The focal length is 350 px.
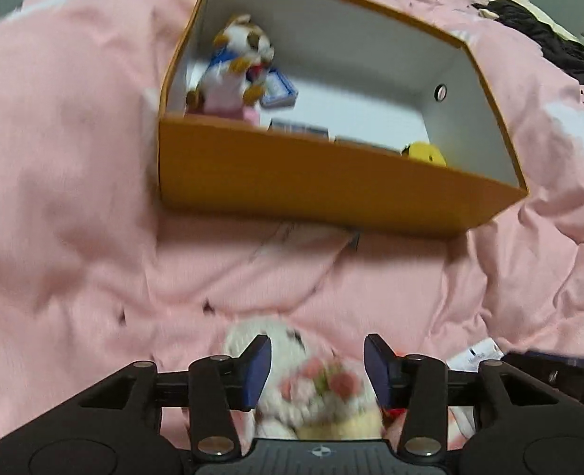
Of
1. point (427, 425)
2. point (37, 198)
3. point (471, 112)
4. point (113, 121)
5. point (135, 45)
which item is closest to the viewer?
point (427, 425)

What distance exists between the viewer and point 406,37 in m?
0.315

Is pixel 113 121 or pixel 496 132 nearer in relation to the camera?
pixel 113 121

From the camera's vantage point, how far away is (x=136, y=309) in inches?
8.26

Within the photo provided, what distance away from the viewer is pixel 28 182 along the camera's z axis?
135 mm

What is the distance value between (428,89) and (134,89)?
32.3 centimetres

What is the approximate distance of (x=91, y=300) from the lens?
181 mm

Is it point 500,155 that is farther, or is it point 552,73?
point 552,73

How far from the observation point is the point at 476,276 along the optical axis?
295mm

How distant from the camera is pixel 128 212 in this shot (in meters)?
0.216

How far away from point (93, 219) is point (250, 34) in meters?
0.217

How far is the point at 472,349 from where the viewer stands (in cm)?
26.2

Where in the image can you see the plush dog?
[236,72]

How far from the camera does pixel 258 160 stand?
0.212 m

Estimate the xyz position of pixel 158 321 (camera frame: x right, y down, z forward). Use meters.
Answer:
(-0.090, 0.055, 0.217)

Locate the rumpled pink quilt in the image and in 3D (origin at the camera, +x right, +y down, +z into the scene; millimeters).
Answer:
(60,228), at (-121, -7, 153)

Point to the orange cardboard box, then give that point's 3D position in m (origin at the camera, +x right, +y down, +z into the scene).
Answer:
(319, 180), at (0.018, -0.038, 0.233)

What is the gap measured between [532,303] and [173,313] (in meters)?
0.299

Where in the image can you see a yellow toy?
[425,153]

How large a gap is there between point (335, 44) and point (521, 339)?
0.346 m

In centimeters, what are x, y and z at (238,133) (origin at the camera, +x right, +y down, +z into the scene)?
(-3.0, -5.8, 18.8)
